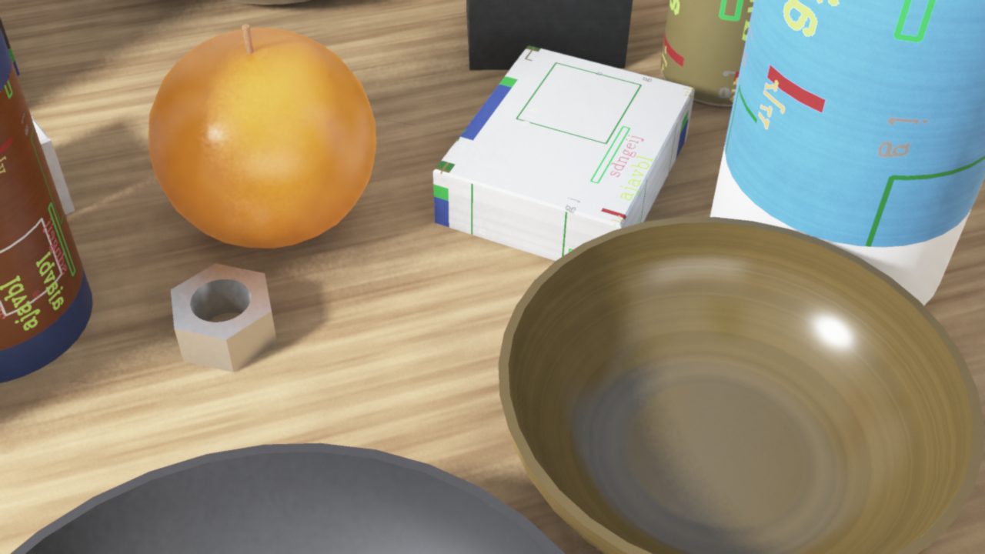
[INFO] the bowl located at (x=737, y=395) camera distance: 0.370 m
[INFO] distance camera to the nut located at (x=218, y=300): 0.393 m
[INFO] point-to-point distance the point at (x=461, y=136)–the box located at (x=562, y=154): 0.040 m
